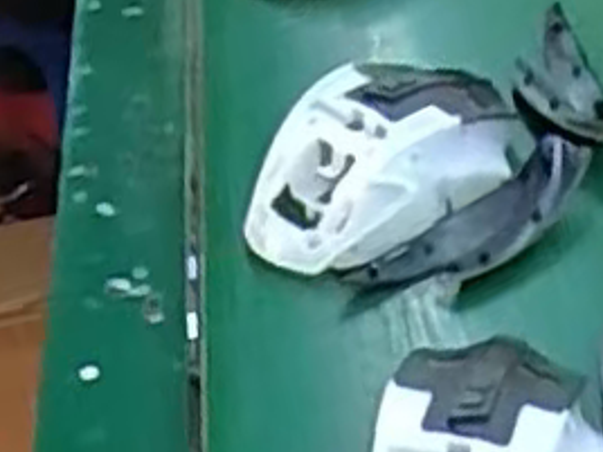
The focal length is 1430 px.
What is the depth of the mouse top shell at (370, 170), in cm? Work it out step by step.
Edges: (246, 244), (499, 89)
True size ≈ 10.8 cm
Apparent size = √((499 - 246)² + (244 - 89)²) = 297 px
Distance = focal length × true size / apparent size = 1430 × 10.8 / 297 = 52.0 cm
